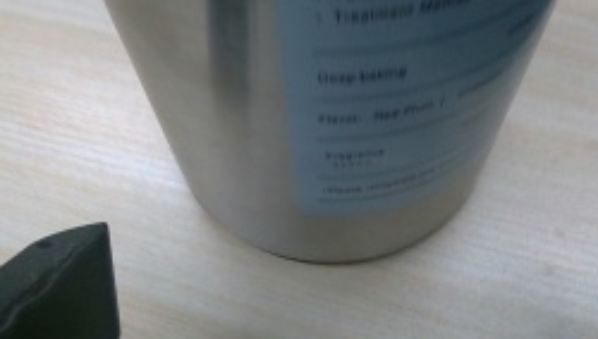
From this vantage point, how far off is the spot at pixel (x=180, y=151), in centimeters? ~12.6 centimeters
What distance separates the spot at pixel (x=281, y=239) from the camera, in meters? ~0.131 meters
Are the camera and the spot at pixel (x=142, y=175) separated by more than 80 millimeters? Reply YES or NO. YES
